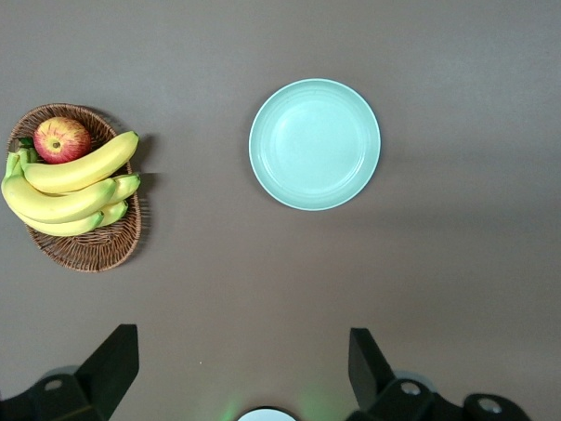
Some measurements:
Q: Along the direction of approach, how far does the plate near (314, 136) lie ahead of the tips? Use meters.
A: 0.41 m
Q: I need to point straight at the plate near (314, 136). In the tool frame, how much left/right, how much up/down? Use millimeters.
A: 84 mm to the right / 145 mm up
